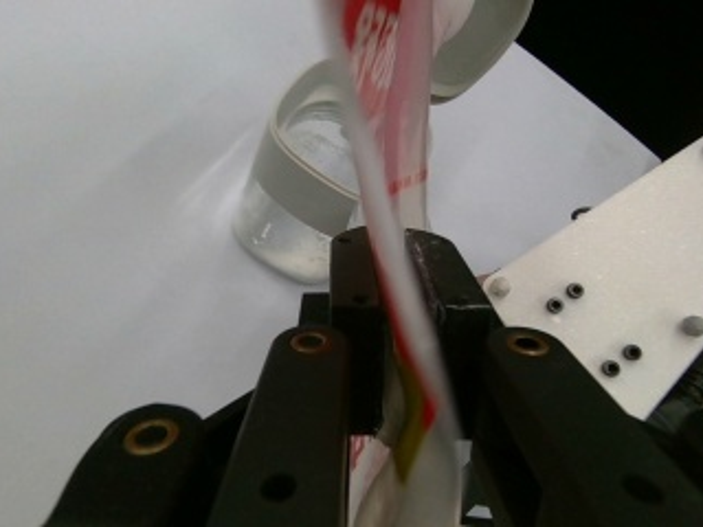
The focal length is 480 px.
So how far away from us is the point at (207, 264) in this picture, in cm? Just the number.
27.7
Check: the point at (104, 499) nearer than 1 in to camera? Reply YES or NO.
NO.
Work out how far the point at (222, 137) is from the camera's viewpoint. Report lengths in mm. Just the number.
315
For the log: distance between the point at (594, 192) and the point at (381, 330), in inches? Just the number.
16.4
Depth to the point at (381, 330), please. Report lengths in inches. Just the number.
3.3
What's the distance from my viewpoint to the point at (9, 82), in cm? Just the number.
27.6
